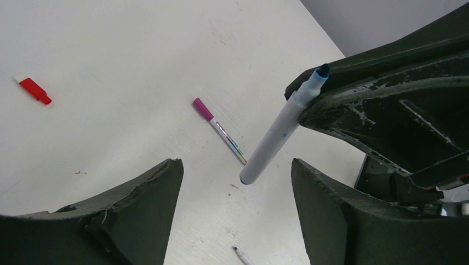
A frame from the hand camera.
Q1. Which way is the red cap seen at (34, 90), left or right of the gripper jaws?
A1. left

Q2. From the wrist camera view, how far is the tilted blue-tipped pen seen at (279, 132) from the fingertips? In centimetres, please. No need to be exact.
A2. around 6 cm

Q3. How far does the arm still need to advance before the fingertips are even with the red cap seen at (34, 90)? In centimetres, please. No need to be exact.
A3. around 14 cm

